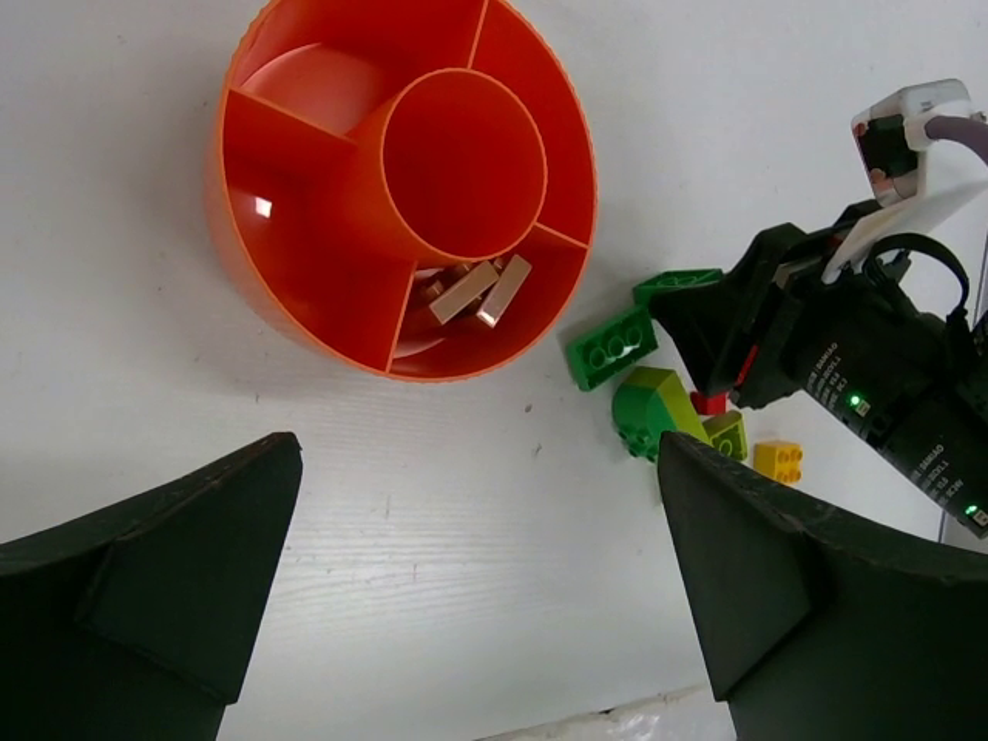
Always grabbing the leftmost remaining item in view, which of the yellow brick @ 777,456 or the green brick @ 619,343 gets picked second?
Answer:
The yellow brick
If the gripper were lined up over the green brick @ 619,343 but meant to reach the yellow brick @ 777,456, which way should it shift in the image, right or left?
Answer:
Right
